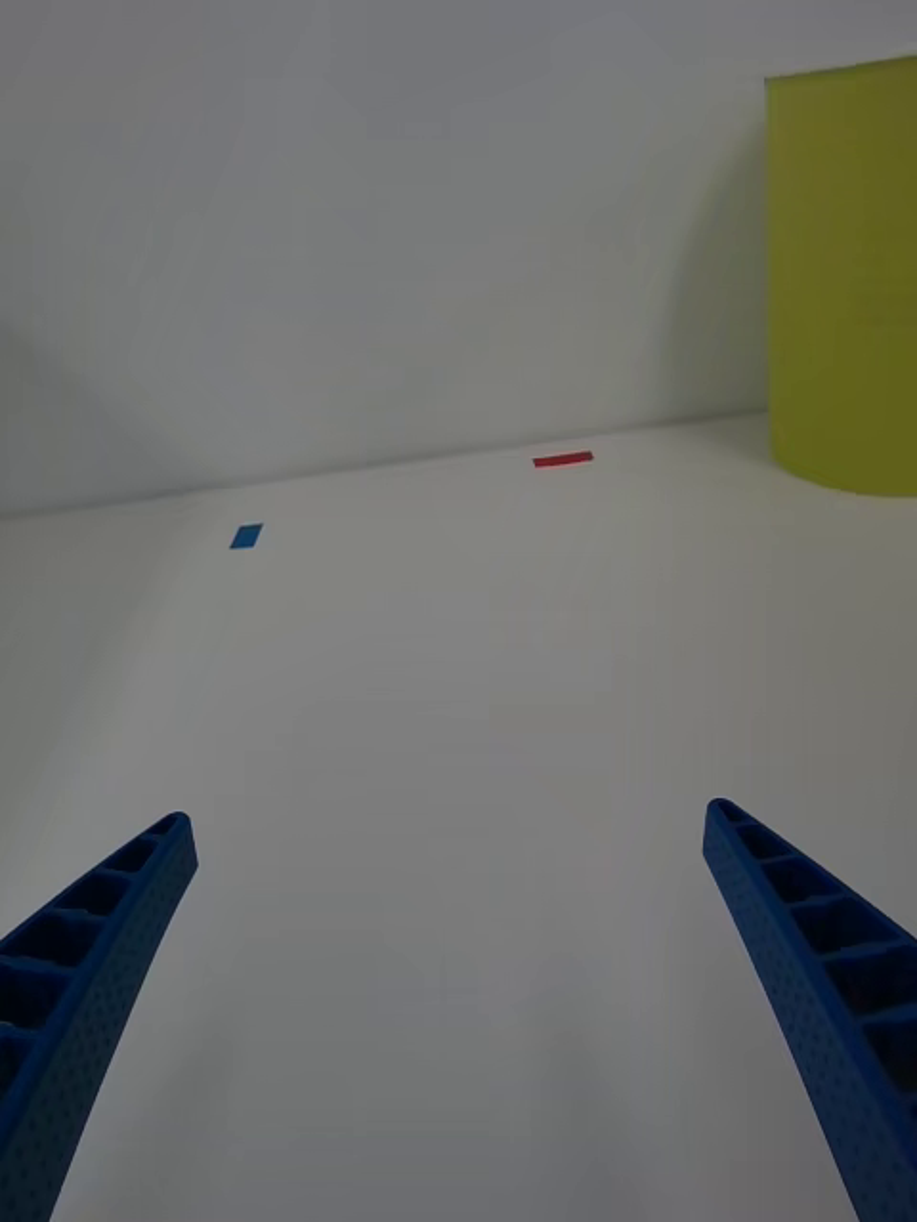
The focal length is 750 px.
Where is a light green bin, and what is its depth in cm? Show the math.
Position in the image: (853, 287)
Edge pixels: (841, 69), (841, 489)
Apparent span = 489 − 69 = 420 px
Actual span ≈ 22.4 cm
Depth = focal length × actual span / apparent span = 750 × 22.4 / 420 = 40.0 cm
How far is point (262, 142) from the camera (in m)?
0.502
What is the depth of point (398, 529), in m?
0.522
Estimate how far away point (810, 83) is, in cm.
38.8
